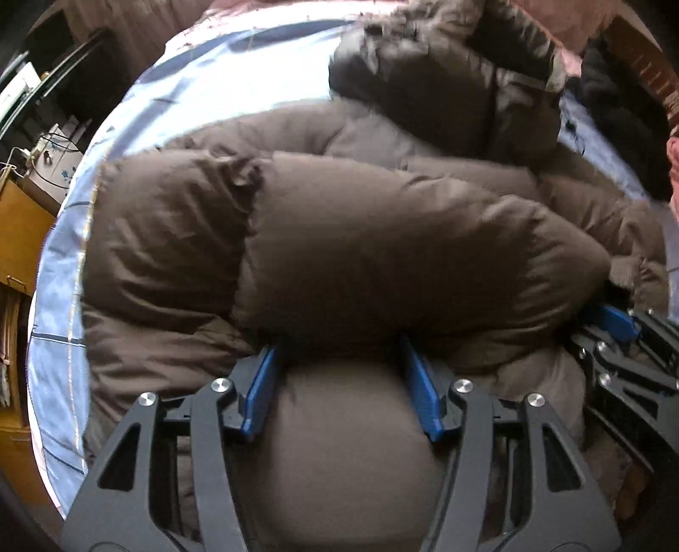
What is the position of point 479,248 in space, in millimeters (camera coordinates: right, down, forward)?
(55, -9, 92)

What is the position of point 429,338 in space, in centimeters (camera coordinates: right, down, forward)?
(3.9, 2.9, 10.8)

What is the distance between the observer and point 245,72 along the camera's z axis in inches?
10.51

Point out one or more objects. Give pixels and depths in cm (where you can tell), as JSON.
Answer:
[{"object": "light blue sheet", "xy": [59, 306]}, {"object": "yellow wood cabinet", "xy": [25, 237]}, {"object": "brown coat", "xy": [361, 254], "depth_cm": 9.3}]

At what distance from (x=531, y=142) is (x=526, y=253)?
5.34 inches

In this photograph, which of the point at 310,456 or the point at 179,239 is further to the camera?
the point at 179,239

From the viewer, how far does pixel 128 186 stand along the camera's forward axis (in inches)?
4.03

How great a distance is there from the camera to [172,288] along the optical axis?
100 mm

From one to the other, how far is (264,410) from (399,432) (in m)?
0.050

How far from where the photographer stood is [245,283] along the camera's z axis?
0.103 m

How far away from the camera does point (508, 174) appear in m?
0.142

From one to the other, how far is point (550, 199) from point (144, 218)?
26.0 cm

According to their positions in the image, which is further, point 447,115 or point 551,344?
point 447,115

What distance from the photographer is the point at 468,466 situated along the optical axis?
0.044 metres

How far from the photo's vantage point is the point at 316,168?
3.98 inches

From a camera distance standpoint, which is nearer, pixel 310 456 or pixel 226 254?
pixel 310 456

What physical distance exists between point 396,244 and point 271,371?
68mm

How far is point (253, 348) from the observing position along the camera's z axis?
104mm
